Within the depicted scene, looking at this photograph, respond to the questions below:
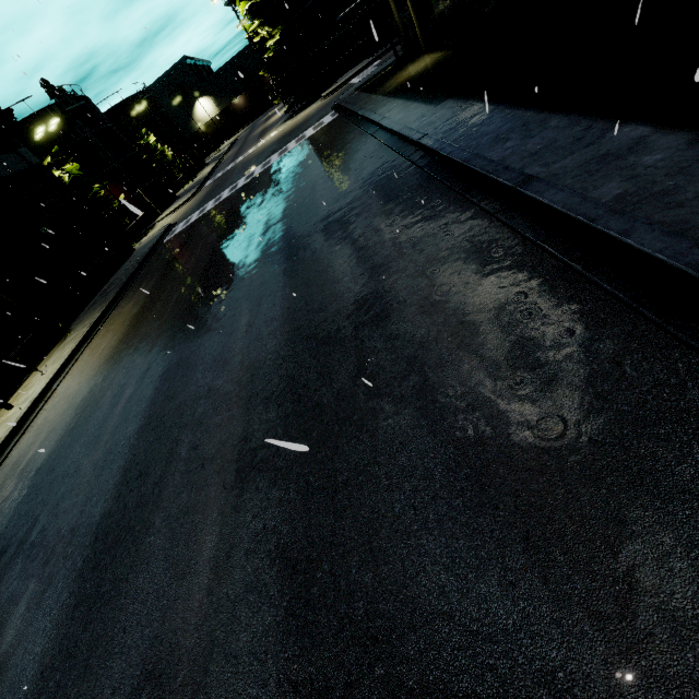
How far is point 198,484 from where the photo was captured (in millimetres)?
5094

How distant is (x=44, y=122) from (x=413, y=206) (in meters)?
42.3

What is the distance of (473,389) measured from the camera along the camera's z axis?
375 centimetres

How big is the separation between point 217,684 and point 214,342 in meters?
6.30

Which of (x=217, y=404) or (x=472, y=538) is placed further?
(x=217, y=404)

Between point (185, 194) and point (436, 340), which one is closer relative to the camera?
point (436, 340)

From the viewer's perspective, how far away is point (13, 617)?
5.29 meters

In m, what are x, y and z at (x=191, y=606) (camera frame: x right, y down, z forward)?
(-1.71, 2.79, 3.79)

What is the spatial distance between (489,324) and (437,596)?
9.40 ft

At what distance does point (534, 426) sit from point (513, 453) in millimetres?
321

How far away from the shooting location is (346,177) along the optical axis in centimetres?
1151

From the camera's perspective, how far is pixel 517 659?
7.43 ft

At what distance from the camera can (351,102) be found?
66.0 feet

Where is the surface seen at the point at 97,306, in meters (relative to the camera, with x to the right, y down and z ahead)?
(-13.73, -2.35, 19.06)

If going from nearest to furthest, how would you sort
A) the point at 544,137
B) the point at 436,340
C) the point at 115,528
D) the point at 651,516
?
the point at 651,516
the point at 436,340
the point at 115,528
the point at 544,137

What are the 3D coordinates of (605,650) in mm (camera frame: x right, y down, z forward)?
(1536, 1804, 2096)

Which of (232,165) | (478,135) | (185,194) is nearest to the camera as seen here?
(478,135)

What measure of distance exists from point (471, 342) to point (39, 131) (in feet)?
126

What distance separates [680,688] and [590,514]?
91 centimetres

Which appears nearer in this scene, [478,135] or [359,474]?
[359,474]

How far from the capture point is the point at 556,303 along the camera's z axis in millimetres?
3928

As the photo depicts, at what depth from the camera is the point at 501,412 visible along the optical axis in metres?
3.42

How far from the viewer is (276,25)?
102ft
